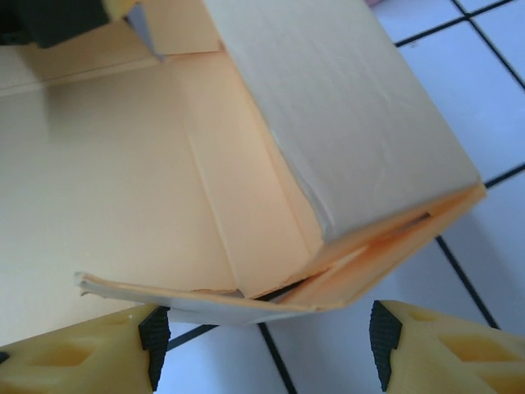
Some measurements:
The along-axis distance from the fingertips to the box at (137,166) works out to 9.5 centimeters.
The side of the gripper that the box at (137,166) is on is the left.
